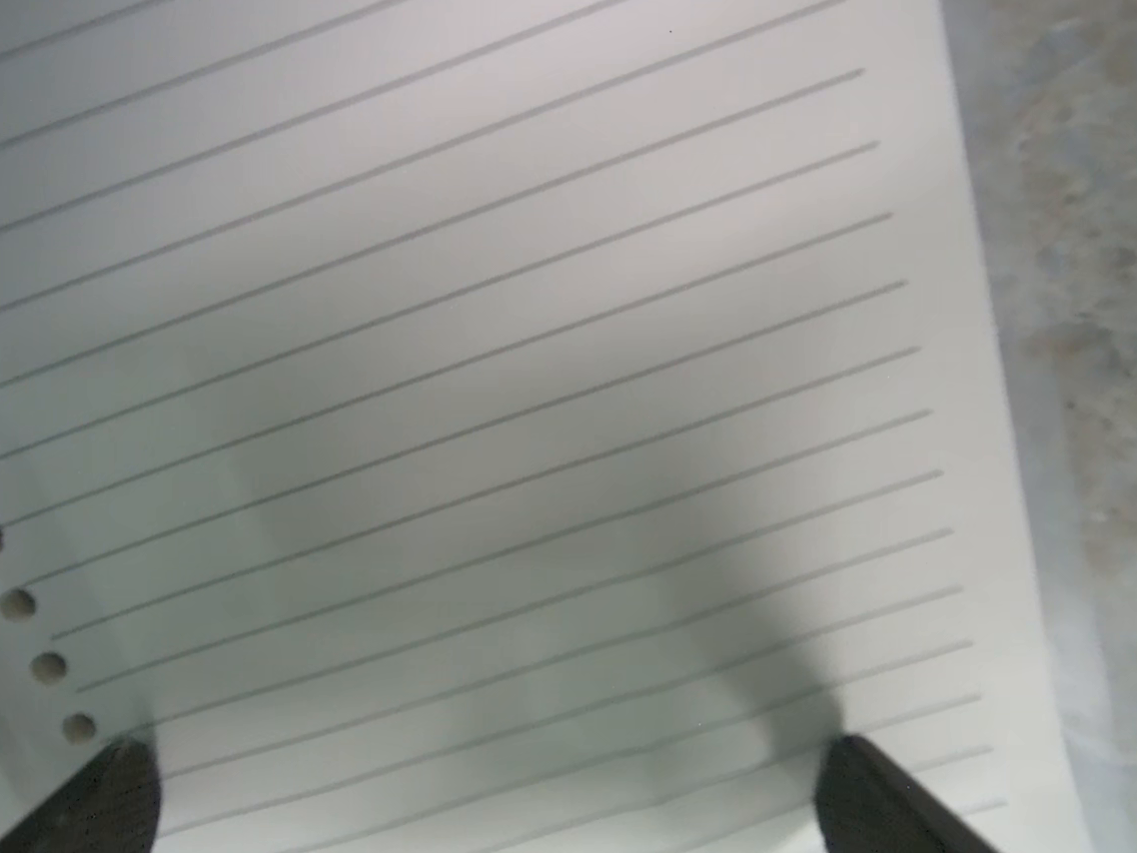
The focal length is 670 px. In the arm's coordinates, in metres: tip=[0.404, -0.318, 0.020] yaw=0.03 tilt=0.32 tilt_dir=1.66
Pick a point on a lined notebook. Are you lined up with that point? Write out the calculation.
Lined notebook: pixel (369, 142)
Spot straight below the gripper: (489, 711)
Error right in the image ≈ -0.016 m
Error up in the image ≈ 0.080 m
Image right, in the arm's axes = (cos(yaw), sin(yaw)) = (cos(0.03), sin(0.03)) = (1.000, 0.030)
Image up, in the arm's axes = (-sin(yaw), cos(yaw)) = (-0.030, 1.000)
Move = error right × image right + error up × image up = -0.016 × (1.000, 0.030) + 0.080 × (-0.030, 1.000) = (-0.018, 0.080) m
Target = tip + move = (0.404, -0.318) + (-0.018, 0.080) = (0.386, -0.238) m
Length of the move = √((-0.018)² + 0.080²) = 0.082 m
Lined up (within 0.02 m)? 0.082 ≥ 0.02, so no
